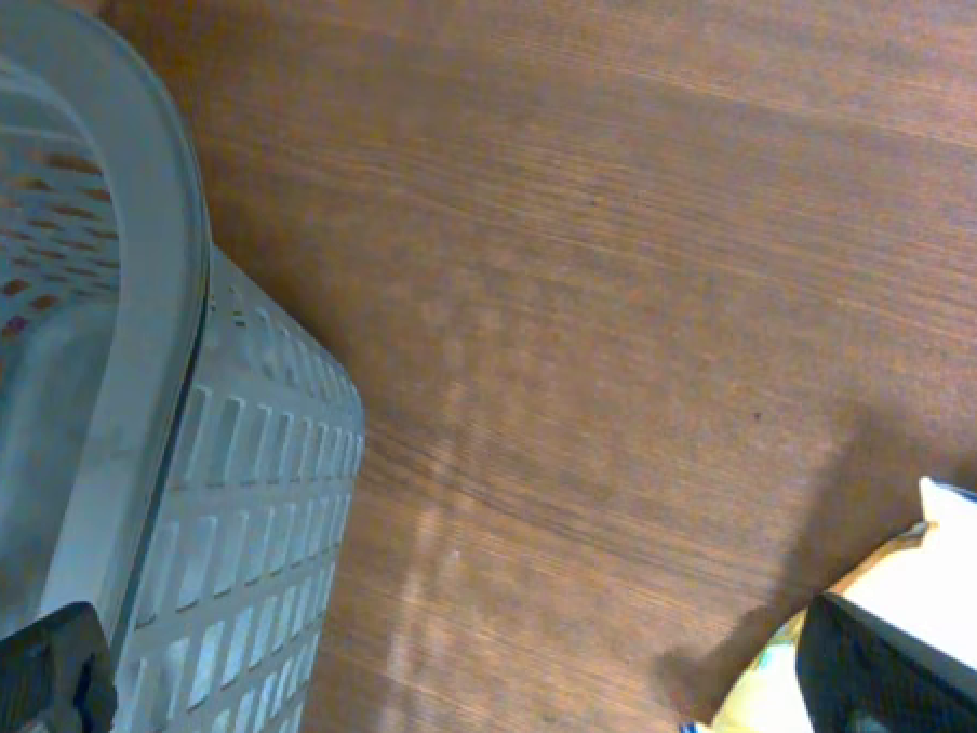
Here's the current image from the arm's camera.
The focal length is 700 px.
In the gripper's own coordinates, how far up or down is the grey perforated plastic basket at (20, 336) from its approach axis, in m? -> It's 0.089 meters down.
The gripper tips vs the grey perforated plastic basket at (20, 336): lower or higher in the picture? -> In the picture, the gripper tips appear lower than the grey perforated plastic basket at (20, 336).
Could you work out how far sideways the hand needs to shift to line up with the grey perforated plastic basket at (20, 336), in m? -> It comes to 0.275 meters to the left.
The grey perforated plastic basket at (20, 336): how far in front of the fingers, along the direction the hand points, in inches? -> 13.2 inches from the fingertips.
